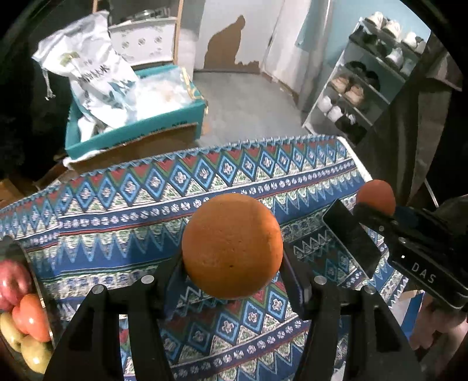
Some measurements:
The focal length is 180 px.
Considering only the image's vertical axis, the way the patterned cloth at 106,226 lies from the teal box at 190,114 is down.
In this shot, the vertical image direction of the large orange at 231,240 with respect to the teal box at 190,114 is down.
With the teal box at 190,114 as reference, camera depth of the large orange at 231,240: closer.
In this picture, the large orange at 231,240 is positioned, with respect to the patterned cloth at 106,226, to the right.
